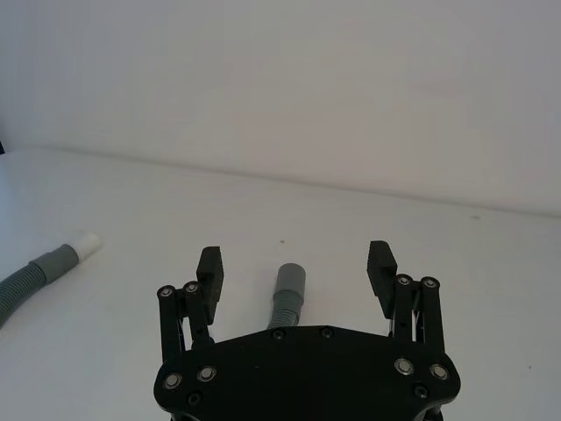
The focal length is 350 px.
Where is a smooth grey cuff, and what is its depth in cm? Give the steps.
Position in the image: (289, 276)
Opposite edges: (277, 278), (304, 283)
Apparent span = sqrt((304 - 277)^2 + (283 - 278)^2) = 27 px
True span ≈ 2.6 cm
Depth = focal length * true span / apparent span = 350 * 2.6 / 27 = 33.7 cm
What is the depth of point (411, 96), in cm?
44.6
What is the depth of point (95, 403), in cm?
25.3
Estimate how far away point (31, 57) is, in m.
0.575
